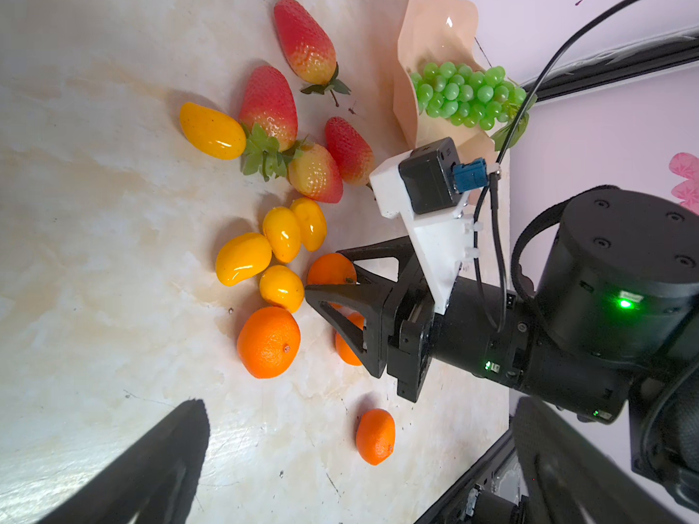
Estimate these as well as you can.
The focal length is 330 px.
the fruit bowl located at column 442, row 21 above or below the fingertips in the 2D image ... Above
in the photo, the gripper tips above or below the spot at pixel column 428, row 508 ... Above
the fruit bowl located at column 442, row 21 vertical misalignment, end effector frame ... Up 12.8 cm
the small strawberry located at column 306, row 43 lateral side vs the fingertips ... Left
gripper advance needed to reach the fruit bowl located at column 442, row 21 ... 41.3 cm
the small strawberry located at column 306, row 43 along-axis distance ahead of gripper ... 20.9 cm
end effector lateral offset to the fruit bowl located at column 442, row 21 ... Right 10.8 cm
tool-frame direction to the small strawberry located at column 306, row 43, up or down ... Up
